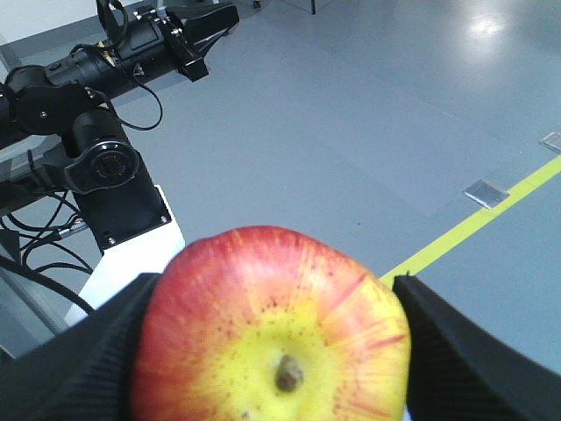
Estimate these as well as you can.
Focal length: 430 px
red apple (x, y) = (271,330)
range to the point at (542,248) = 1.42 m
